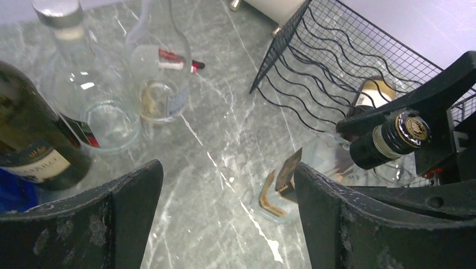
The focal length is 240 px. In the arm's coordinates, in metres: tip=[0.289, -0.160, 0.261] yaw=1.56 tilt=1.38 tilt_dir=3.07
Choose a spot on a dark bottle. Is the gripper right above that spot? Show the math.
Dark bottle: at (40, 156)
Going straight down, the gripper lands at: (188, 221)
Error right in the picture ≈ -0.164 m
Error up in the picture ≈ 0.038 m
Picture right, in the arm's axes = (cos(yaw), sin(yaw)) = (cos(1.56), sin(1.56)) = (0.011, 1.000)
Picture up, in the arm's axes = (-sin(yaw), cos(yaw)) = (-1.000, 0.011)
Move = error right × picture right + error up × picture up = -0.164 × (0.011, 1.000) + 0.038 × (-1.000, 0.011) = (-0.040, -0.164) m
Goal = tip + move = (0.289, -0.160) + (-0.040, -0.164) = (0.249, -0.324) m
Length of the move = √((-0.040)² + (-0.164)²) = 0.169 m
Lined up (within 0.02 m)? 0.169 ≥ 0.02, so no
